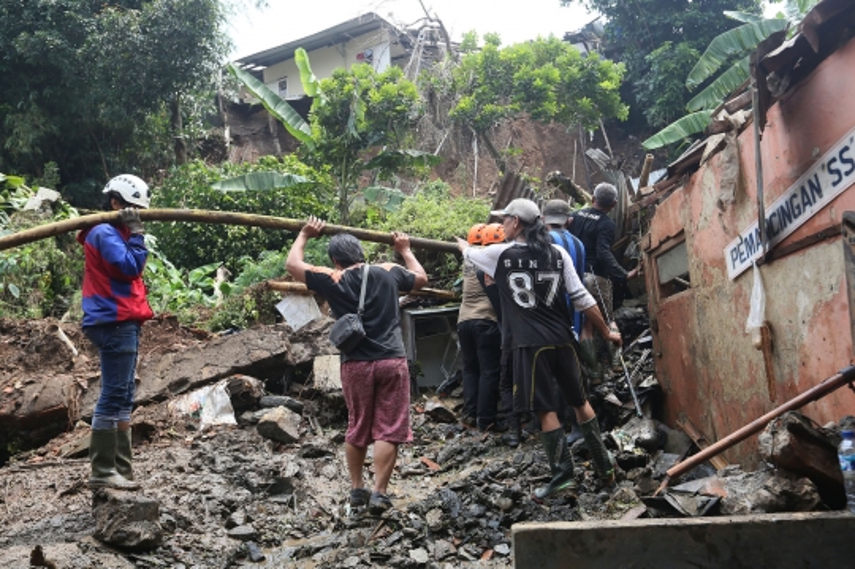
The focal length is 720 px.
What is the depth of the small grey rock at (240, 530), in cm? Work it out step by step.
Opposite edges: (227, 534), (258, 532)
Actual span: about 20.8 cm
Apparent span = sqrt((258 - 227)^2 + (534 - 532)^2) = 31 px
Depth = focal length * actual span / apparent span = 720 * 20.8 / 31 = 483.1 cm
